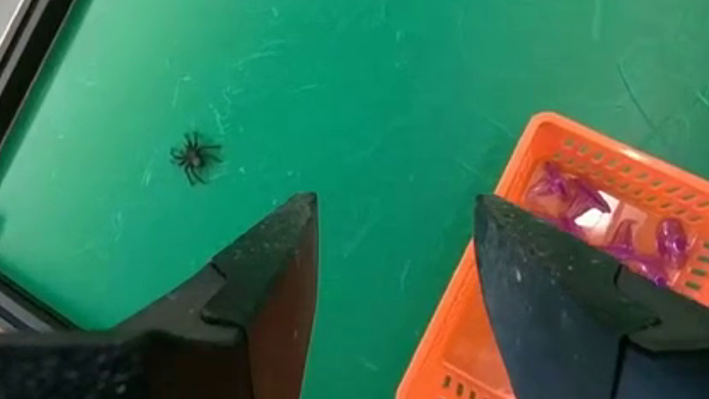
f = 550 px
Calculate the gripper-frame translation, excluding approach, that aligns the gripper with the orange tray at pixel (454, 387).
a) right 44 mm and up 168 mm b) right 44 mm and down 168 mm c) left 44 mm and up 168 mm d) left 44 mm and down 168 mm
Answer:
b
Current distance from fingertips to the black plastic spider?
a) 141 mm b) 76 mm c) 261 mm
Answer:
c
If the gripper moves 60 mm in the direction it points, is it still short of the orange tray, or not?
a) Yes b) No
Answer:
a
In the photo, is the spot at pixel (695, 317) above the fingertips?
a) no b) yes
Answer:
a
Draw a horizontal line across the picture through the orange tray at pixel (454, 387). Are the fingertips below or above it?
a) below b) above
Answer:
b
